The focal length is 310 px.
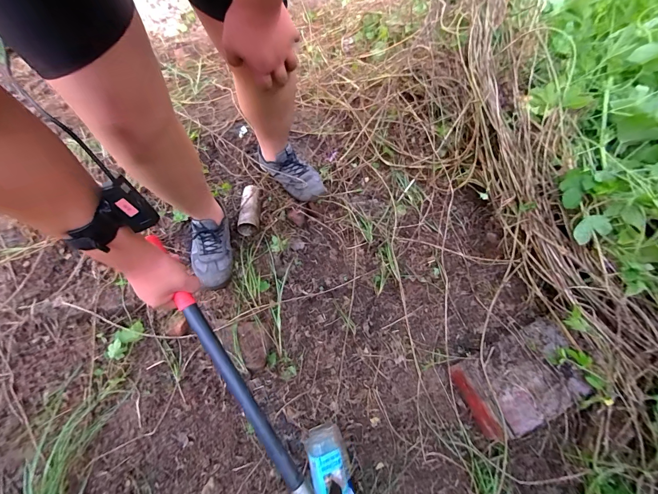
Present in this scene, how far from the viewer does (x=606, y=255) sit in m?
0.629

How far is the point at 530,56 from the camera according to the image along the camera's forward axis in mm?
729

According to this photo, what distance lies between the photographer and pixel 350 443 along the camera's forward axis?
0.671 m

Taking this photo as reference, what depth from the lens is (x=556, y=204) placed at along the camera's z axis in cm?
66.9

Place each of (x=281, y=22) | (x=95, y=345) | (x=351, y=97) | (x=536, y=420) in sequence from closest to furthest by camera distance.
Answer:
1. (x=281, y=22)
2. (x=536, y=420)
3. (x=95, y=345)
4. (x=351, y=97)

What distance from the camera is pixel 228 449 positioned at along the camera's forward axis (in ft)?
2.148

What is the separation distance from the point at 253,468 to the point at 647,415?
0.806m

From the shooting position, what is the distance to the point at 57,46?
1.132 feet

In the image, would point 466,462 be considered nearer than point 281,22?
No

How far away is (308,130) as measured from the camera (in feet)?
3.446

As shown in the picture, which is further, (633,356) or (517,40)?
(517,40)

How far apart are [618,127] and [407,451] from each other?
0.826 m

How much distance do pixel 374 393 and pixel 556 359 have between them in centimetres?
38.5

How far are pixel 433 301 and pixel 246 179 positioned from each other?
64.6 centimetres

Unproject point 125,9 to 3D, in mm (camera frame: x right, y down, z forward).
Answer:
(-251, -293, 380)

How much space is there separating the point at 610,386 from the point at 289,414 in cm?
63.7

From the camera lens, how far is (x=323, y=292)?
80.0 cm

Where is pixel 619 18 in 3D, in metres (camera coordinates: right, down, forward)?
(0.762, -0.599, 0.810)

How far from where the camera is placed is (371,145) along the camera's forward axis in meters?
0.983

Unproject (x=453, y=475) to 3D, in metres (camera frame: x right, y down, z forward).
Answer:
(0.261, 0.477, 0.645)

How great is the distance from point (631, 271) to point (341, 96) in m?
0.847

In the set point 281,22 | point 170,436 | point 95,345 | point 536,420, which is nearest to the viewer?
point 281,22
